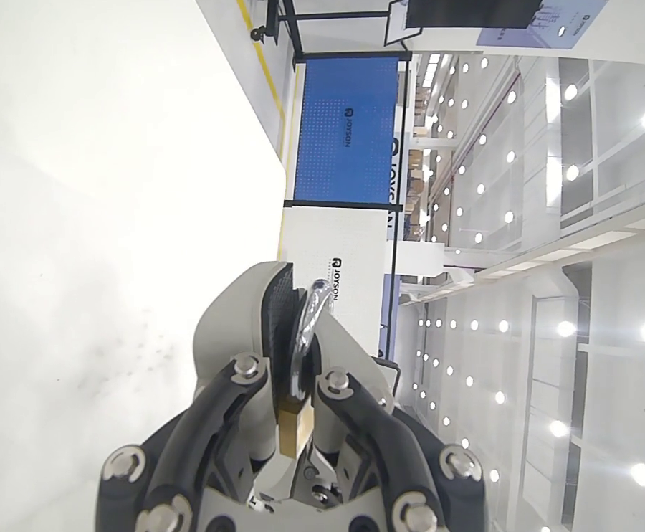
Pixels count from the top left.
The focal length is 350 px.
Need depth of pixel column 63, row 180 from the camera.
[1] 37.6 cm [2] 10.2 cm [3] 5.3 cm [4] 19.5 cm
[4] 19.5 cm
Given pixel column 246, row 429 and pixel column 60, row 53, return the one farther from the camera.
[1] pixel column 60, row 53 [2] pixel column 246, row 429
[1] pixel column 60, row 53
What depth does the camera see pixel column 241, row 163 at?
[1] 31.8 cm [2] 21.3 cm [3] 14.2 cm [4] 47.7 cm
[4] 47.7 cm
